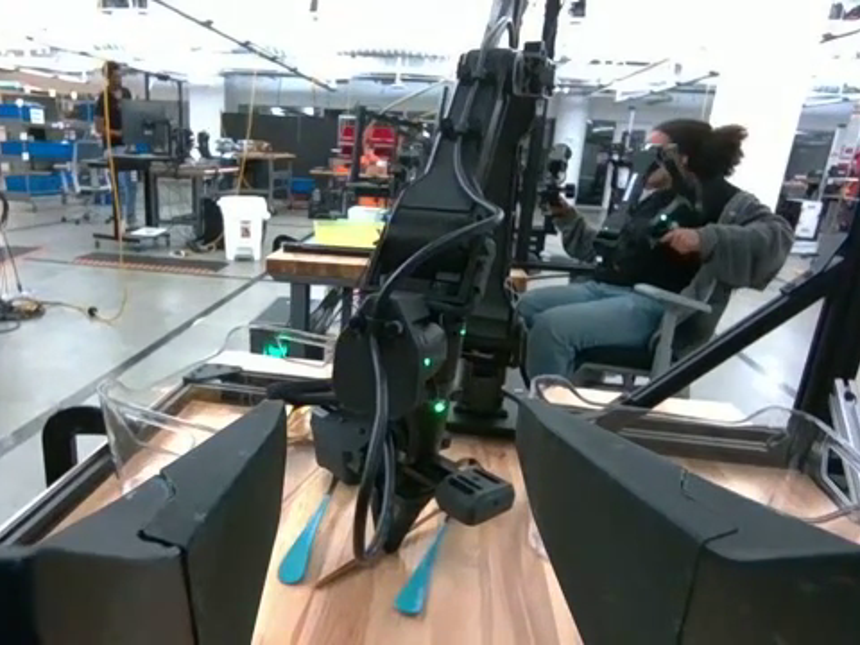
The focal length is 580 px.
Question: fingers to the teal-handled utensil located at 292,565 how far
Answer: 39.6 centimetres

Question: Give me the fingertip distance to the teal handle located at 412,593.
Answer: 37.9 centimetres

